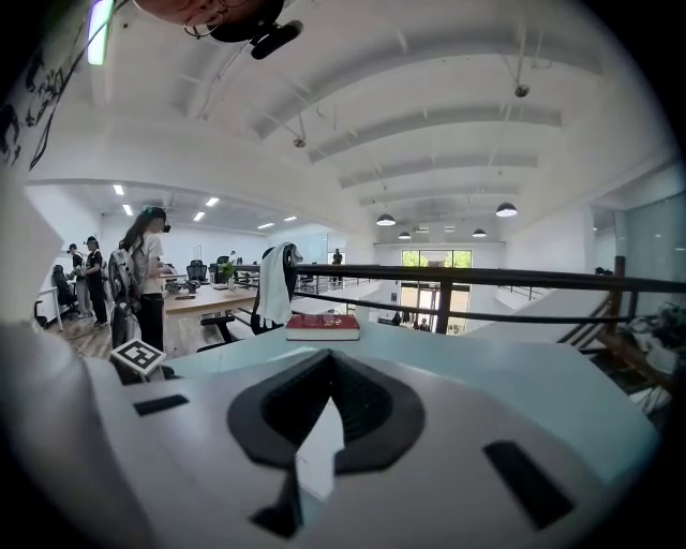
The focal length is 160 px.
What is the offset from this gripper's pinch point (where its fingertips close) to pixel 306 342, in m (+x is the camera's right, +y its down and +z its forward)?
(-0.103, 0.193, 0.442)

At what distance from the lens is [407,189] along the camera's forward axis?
15.269 feet

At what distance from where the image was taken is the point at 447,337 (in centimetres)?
55.5

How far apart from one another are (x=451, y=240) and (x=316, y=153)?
17.776 ft

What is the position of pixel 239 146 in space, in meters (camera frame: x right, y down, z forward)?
(-1.879, -2.466, 2.363)

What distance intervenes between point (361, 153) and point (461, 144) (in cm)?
235.8

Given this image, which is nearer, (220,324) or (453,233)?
(220,324)

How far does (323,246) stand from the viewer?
19.307 feet

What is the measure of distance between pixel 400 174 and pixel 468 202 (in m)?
2.707

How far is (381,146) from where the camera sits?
3103mm

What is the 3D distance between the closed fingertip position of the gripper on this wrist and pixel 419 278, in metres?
0.797

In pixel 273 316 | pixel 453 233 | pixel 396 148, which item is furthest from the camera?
pixel 453 233

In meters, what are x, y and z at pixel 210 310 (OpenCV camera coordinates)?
(-0.886, 0.257, 0.955)

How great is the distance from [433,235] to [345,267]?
596.6cm

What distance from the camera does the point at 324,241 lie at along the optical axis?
5.854m

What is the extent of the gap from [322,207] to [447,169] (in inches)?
141.42

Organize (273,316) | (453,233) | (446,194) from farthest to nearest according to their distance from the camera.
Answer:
(453,233) → (446,194) → (273,316)

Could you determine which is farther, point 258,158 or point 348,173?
point 348,173

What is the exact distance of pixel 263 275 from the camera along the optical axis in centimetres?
98.4

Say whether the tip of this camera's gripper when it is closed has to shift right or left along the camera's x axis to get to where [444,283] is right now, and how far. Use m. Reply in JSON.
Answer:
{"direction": "right", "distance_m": 0.546}

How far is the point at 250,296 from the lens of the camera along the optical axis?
1262 mm

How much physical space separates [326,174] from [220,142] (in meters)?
2.932

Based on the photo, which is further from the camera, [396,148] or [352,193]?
[352,193]

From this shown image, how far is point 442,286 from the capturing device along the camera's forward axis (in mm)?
740

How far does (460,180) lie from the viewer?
3648mm

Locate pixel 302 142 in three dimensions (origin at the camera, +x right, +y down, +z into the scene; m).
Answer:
(-0.517, -2.001, 2.033)

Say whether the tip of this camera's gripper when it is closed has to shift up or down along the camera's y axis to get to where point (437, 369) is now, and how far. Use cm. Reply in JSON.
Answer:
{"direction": "down", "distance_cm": 21.5}
